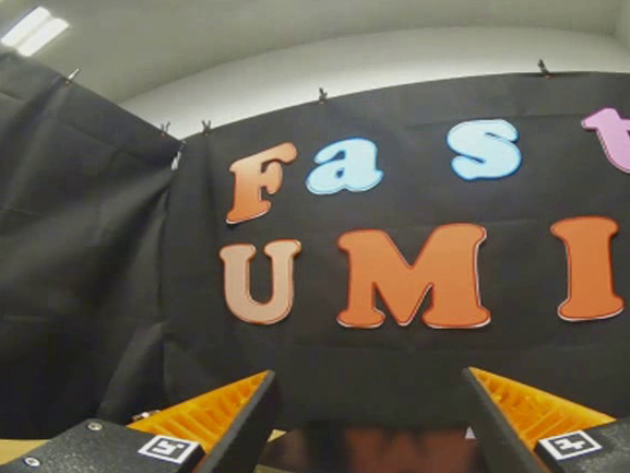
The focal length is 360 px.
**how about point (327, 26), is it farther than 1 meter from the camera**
yes

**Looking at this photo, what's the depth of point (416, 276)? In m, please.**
It's roughly 0.908 meters from the lens.

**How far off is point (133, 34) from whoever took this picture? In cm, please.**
About 202.2 centimeters.

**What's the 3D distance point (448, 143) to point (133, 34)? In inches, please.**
Looks like 100.6 inches.

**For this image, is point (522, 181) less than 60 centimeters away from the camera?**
no

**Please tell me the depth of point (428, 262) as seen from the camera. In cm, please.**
The camera is 90.3 centimeters from point (428, 262).

